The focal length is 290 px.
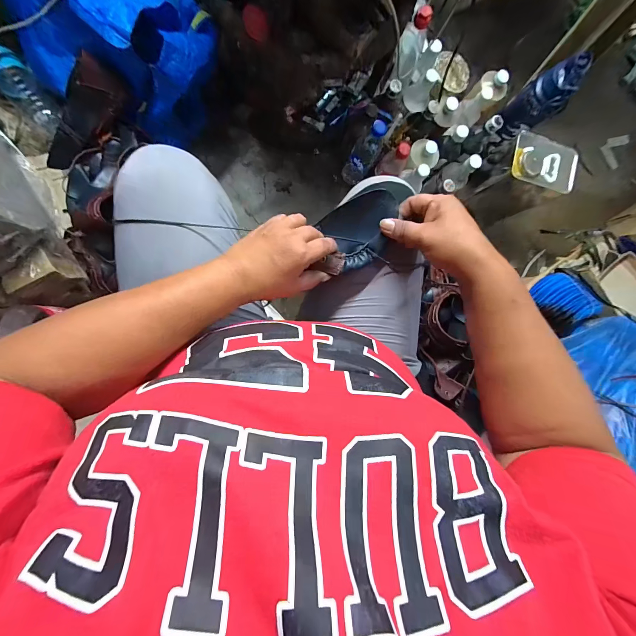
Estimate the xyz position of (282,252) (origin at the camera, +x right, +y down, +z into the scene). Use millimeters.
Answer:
(-37, -68, 307)

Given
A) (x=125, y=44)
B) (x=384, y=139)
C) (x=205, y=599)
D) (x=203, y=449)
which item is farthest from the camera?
(x=384, y=139)

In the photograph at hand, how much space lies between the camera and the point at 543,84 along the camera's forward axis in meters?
0.638

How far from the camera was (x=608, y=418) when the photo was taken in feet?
1.501

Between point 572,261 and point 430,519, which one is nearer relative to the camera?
point 430,519

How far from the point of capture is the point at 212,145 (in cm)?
75.5

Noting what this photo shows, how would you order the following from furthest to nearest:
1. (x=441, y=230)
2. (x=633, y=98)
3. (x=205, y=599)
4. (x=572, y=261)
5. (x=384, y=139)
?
(x=633, y=98)
(x=572, y=261)
(x=384, y=139)
(x=441, y=230)
(x=205, y=599)

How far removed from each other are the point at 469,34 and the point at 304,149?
2.056 ft

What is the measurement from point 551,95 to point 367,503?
0.882 metres

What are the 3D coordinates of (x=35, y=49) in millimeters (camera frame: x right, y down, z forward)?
(-560, -533, 584)

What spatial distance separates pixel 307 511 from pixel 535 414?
9.19 inches

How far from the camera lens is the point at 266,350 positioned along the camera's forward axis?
0.828ft

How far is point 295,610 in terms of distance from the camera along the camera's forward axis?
114mm

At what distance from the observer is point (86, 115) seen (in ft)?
2.051

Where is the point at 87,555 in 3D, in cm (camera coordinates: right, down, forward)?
(-9.6, 9.9, 12.3)

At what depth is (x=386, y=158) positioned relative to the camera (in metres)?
0.712

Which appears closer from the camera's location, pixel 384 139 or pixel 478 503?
pixel 478 503

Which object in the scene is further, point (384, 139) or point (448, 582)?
point (384, 139)

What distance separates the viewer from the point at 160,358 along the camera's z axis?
263 mm

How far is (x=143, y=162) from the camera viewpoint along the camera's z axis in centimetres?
33.1

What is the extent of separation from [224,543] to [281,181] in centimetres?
82.0

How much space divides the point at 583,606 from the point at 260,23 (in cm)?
73.3

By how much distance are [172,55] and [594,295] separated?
94.8 centimetres
